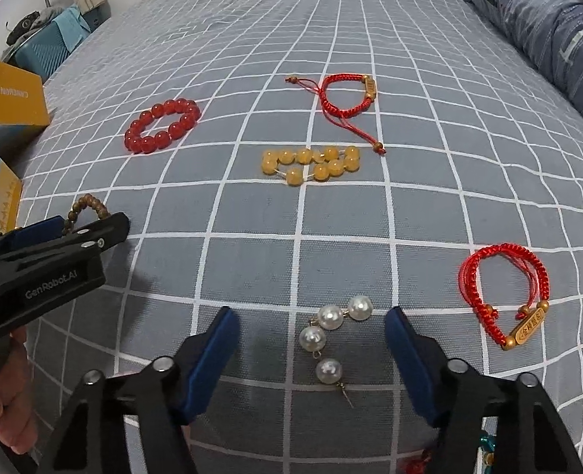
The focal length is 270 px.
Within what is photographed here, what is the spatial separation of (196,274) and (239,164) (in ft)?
0.25

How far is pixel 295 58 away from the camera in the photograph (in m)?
0.25

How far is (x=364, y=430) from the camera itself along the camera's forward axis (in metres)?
0.09

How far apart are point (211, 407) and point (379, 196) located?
14.2 centimetres

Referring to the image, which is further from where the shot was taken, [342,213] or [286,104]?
[286,104]

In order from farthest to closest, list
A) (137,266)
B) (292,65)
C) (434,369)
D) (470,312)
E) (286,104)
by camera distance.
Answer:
(292,65) > (286,104) > (137,266) > (470,312) > (434,369)

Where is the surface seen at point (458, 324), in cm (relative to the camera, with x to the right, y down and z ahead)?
(8.2, 4.3, 10.8)

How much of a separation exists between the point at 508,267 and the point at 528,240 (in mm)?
31

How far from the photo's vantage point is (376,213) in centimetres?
14.0

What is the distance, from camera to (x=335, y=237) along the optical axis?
0.446 ft

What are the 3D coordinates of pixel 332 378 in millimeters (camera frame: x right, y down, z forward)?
(17, 62, 103)

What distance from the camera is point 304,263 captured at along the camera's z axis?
13.1 centimetres

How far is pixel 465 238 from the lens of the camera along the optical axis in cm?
12.8

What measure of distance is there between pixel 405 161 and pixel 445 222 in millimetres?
49

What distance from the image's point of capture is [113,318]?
0.12m

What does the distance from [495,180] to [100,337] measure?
27.7 centimetres

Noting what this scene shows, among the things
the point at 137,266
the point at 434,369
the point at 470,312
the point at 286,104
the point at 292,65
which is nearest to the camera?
the point at 434,369

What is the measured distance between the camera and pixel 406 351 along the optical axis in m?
0.08

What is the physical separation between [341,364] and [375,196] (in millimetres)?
92

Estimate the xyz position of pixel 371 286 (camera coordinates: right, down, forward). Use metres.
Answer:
(0.039, 0.024, 0.123)

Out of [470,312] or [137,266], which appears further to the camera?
[137,266]

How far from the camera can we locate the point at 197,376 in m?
0.07

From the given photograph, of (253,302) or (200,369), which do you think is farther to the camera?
(253,302)
